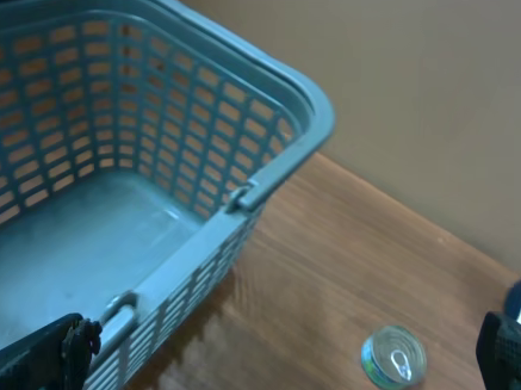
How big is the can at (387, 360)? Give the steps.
True span ≈ 8.3 cm
Opposite edges: (365, 372), (421, 344)
Span in the image = sqrt((421 - 365)^2 + (372 - 344)^2) = 63 px
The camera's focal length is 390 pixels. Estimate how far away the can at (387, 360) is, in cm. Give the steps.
Distance from the camera = focal length * true span / span in the image = 390 * 8.3 / 63 = 51.4 cm
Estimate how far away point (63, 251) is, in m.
0.451
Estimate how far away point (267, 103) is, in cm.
38.3
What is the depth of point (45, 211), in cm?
47.0
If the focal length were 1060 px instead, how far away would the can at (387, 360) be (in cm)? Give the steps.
Distance from the camera = focal length * true span / span in the image = 1060 * 8.3 / 63 = 139.7 cm
